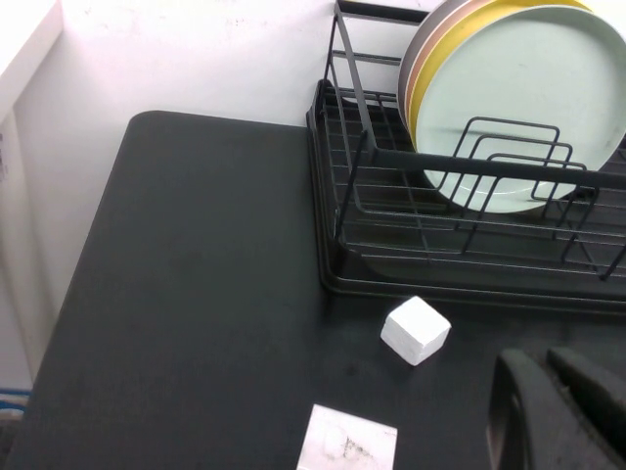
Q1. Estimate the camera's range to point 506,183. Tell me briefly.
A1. Depth: 59.6 centimetres.

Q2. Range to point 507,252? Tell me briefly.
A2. That's 54.7 centimetres.

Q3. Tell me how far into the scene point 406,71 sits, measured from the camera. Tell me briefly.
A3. It's about 55.8 centimetres away.

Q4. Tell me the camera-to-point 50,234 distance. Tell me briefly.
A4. The depth is 82.9 centimetres.

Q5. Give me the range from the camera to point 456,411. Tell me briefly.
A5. About 41.8 centimetres from the camera.

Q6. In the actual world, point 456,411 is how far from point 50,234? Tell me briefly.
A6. Somewhere around 63.4 centimetres.

